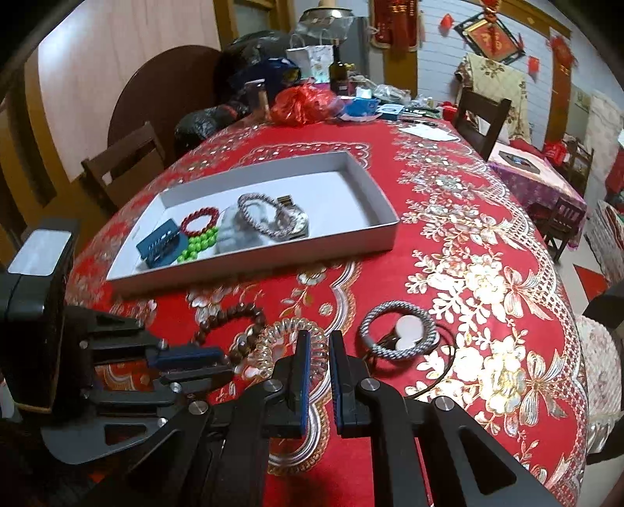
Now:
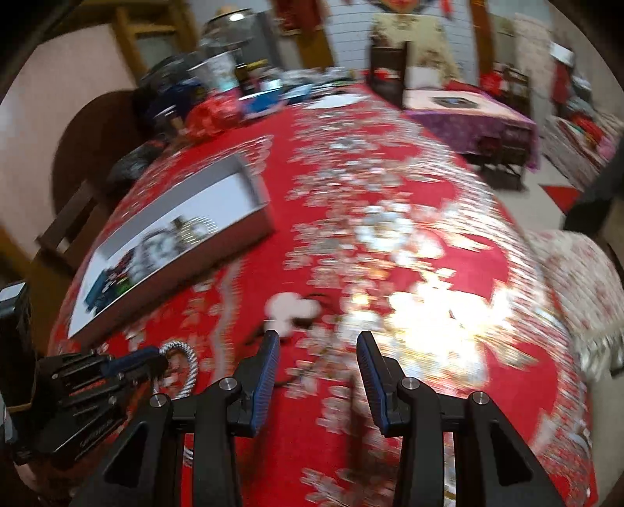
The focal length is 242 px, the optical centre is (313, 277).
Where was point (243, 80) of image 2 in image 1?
[338, 78]
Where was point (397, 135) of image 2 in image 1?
[491, 192]
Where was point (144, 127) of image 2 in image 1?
[219, 90]
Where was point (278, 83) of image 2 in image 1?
[369, 93]
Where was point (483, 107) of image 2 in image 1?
[543, 174]
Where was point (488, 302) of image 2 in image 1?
[548, 364]
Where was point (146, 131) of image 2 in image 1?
[220, 95]
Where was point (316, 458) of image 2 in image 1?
hidden
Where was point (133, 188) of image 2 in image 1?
[202, 145]
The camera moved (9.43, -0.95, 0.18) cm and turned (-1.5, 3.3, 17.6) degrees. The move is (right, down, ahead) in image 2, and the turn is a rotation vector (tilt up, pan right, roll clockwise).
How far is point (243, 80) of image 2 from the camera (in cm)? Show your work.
In image 1: (338, 78)
Lens distortion: too large to triangulate
Depth ≈ 70.6 cm
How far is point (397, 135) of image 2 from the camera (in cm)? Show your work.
In image 1: (491, 192)
Lens distortion: too large to triangulate
Depth ≈ 32.5 cm
